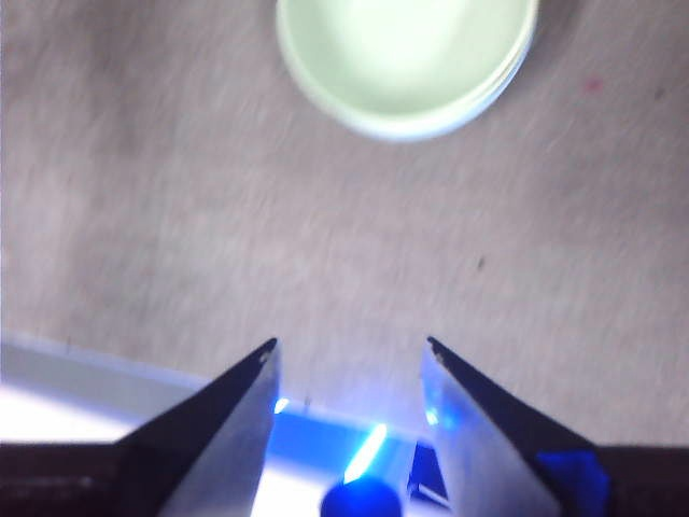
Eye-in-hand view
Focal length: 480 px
Operator: For my depth test, please say which of the point at (480, 219) and the point at (163, 28) is the farther object.
1. the point at (163, 28)
2. the point at (480, 219)
Robot: 1.
Operator: Estimate the depth separation of the point at (244, 68) relative to the point at (515, 308).
1. 3.8 cm
2. 5.6 cm
3. 8.0 cm
Robot: 2.
Operator: Give me the depth of the point at (643, 409).
1. 20.2 cm
2. 29.9 cm
Robot: 2.
Operator: Guess how far the point at (642, 177) is from the lens.
1. 49.0 cm
2. 29.9 cm
3. 18.3 cm
4. 11.2 cm
Robot: 2.
